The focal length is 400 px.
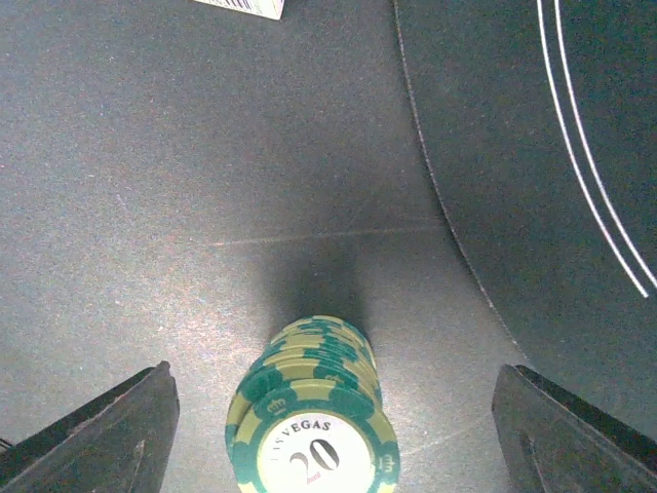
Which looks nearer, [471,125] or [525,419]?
[525,419]

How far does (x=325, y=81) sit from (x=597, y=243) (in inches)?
4.25

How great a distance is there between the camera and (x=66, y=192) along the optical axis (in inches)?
5.55

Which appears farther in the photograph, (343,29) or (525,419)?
(343,29)

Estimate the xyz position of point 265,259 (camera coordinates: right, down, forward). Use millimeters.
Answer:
(-21, 4, 143)

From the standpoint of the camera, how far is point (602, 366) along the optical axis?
143 millimetres

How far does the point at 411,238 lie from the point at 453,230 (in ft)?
0.047

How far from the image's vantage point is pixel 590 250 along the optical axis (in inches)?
5.39

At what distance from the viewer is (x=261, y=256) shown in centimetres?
14.3

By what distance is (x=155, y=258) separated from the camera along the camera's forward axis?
0.144m

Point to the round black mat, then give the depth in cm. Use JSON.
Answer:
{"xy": [534, 185], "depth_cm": 13.4}

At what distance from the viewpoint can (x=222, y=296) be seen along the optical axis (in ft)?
0.476

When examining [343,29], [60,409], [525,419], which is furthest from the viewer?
[60,409]

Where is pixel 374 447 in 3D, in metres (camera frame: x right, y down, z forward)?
(0.011, 0.044, 0.088)

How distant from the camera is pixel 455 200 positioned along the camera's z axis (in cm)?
13.6

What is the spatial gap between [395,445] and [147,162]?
4.63 inches

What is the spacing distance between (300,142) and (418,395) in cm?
10.1

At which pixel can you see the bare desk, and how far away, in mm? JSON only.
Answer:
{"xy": [154, 205], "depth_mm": 141}

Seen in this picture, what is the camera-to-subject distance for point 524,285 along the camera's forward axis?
0.139 m
